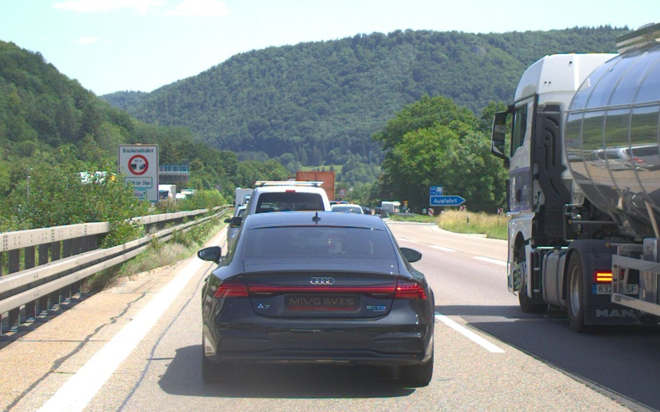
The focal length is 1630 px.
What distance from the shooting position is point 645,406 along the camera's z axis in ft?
40.4

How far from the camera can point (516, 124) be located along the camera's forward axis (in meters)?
23.3

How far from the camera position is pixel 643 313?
1815 centimetres

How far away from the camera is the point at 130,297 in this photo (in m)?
24.9

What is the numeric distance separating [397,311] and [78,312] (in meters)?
10.0

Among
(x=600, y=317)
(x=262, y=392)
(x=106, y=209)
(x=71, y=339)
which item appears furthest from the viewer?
(x=106, y=209)

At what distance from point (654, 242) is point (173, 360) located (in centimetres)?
648

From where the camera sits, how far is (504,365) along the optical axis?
50.1 ft

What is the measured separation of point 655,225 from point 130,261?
1088cm

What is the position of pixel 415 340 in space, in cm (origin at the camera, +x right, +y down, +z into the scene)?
(64, 100, 1221)

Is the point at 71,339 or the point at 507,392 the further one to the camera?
the point at 71,339

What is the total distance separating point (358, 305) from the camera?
12.2 metres

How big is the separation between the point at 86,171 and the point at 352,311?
17.5m

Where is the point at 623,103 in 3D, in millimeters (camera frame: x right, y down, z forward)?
(3303, -1139, 18493)

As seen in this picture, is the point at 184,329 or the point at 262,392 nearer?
the point at 262,392

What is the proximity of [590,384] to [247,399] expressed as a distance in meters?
3.11

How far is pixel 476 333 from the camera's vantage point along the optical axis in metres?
19.1

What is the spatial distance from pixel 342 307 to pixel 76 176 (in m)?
17.4

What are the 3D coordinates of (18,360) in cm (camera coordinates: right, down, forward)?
(-290, 143, 1510)

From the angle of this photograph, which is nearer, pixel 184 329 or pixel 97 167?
pixel 184 329

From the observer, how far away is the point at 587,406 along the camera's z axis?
12253 millimetres

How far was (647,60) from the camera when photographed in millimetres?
19061

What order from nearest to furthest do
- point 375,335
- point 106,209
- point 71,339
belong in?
point 375,335 < point 71,339 < point 106,209
